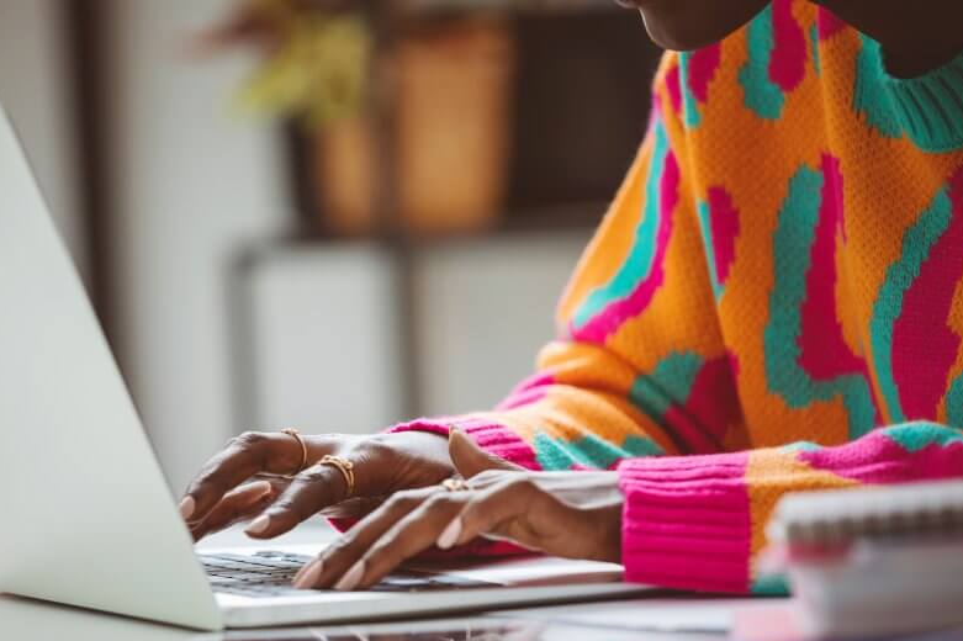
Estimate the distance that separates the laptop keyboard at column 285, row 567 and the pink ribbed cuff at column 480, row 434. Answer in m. 0.20 meters
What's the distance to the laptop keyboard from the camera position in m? 1.25 meters
